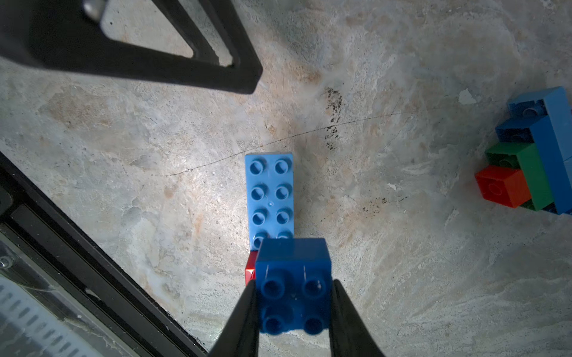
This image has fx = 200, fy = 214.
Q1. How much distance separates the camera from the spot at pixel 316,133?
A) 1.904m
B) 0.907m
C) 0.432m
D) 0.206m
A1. D

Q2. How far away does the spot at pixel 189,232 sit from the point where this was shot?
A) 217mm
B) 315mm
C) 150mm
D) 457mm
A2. A

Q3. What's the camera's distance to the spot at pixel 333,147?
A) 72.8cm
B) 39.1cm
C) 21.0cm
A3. C

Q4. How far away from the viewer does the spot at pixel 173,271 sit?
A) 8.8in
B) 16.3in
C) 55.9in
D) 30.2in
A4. A

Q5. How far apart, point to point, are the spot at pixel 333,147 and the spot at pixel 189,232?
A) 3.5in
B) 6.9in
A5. B

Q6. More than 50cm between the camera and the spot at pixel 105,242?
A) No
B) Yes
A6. A

